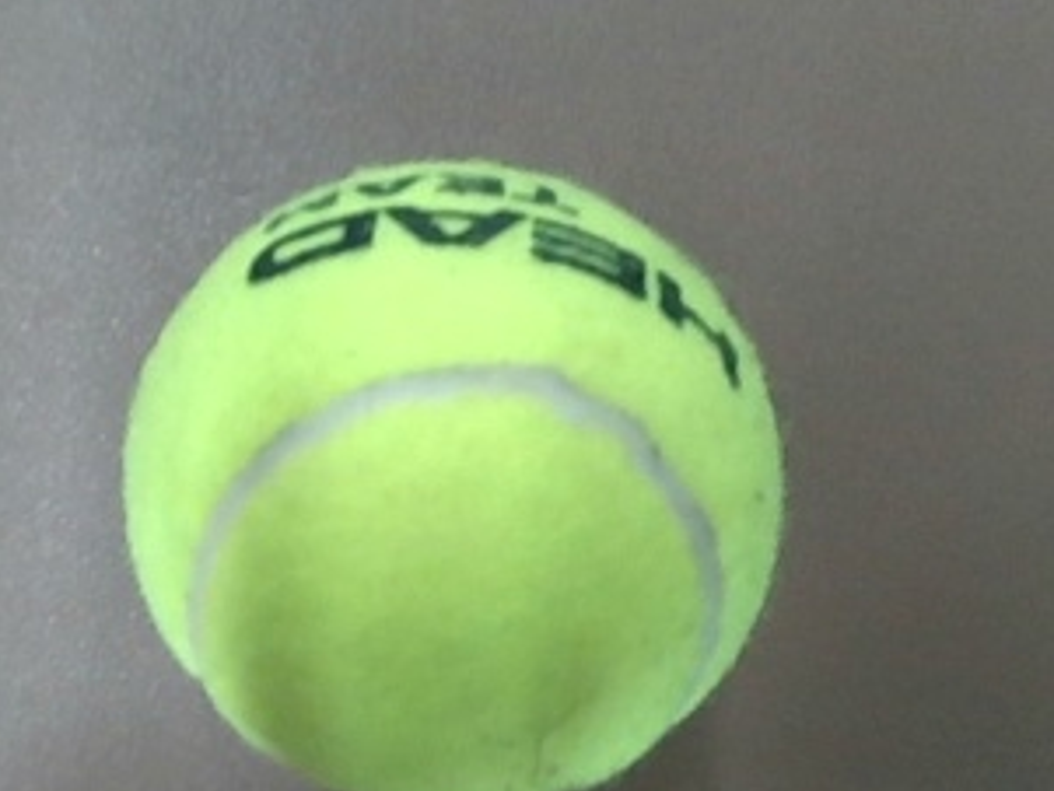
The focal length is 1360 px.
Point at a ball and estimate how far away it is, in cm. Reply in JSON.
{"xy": [456, 488], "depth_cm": 11.3}
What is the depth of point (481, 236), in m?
0.12
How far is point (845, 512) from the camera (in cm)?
16.6
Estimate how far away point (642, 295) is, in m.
0.12
